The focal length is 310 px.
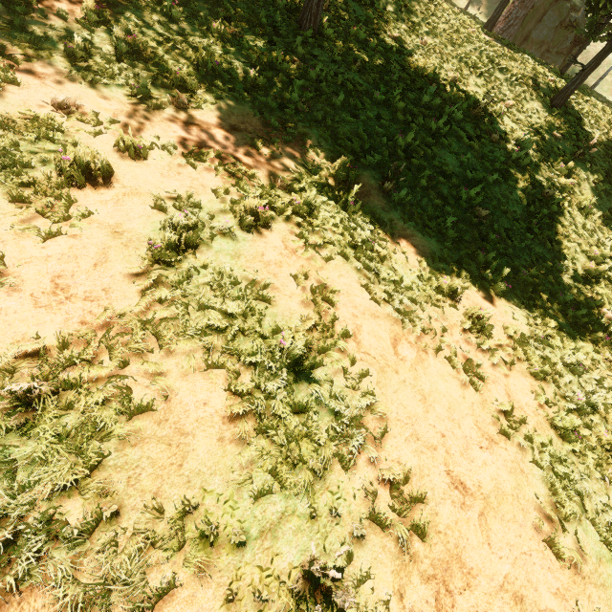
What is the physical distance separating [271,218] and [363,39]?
9722 millimetres

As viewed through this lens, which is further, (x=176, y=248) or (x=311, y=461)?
(x=176, y=248)

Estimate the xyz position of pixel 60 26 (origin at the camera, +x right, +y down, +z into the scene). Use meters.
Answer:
(-5.37, -6.12, 6.70)

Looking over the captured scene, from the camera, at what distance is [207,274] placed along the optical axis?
426cm

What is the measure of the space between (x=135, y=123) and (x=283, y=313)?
16.0 ft

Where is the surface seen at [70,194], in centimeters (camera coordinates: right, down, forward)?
(-329, -156, 427)

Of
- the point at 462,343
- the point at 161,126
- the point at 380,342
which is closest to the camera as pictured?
the point at 380,342

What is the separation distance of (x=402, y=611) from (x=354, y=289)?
4077 millimetres

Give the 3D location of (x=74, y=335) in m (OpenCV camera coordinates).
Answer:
(-2.44, 0.31, 3.22)

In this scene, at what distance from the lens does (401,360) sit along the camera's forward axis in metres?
4.84

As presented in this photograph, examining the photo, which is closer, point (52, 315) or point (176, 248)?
point (52, 315)

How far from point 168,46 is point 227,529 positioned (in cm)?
1021

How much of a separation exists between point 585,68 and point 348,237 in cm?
1358

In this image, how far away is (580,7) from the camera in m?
21.4

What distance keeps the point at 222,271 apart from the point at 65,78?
5.40 m

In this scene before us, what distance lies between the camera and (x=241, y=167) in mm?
6168

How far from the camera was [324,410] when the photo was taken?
386cm

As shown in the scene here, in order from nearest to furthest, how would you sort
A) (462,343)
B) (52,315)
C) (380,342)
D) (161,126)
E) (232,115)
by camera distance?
(52,315) → (380,342) → (462,343) → (161,126) → (232,115)

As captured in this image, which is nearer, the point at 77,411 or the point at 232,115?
the point at 77,411

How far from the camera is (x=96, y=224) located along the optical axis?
4.20 meters

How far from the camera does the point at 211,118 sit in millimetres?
6977

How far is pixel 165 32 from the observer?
7.83m

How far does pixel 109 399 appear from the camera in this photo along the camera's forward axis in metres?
3.10
